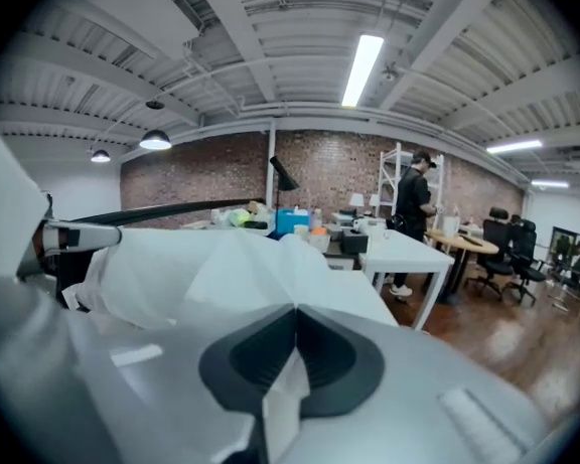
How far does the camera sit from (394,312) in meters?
1.212

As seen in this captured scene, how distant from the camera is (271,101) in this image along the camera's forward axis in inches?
82.90

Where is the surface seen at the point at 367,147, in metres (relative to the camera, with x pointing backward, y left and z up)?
(-2.495, -1.470, 1.635)

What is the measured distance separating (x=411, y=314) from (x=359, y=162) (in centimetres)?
259.6

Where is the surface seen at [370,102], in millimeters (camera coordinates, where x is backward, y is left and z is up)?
(-2045, -1435, 2379)

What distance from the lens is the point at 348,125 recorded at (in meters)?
2.436

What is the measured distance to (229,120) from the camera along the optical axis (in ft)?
9.161

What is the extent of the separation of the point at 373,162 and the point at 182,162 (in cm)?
423.8

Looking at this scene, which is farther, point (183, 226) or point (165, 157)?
point (165, 157)

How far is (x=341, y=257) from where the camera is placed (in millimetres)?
751

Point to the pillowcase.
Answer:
(239, 273)

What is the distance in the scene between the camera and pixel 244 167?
115.05 inches

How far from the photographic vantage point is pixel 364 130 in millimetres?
2410

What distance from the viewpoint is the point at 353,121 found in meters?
2.402

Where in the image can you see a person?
(413, 221)

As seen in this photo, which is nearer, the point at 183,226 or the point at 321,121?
the point at 183,226

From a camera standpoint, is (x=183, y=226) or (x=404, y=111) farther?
(x=404, y=111)

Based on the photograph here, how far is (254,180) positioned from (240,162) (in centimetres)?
50.5

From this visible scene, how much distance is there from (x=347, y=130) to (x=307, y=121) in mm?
792
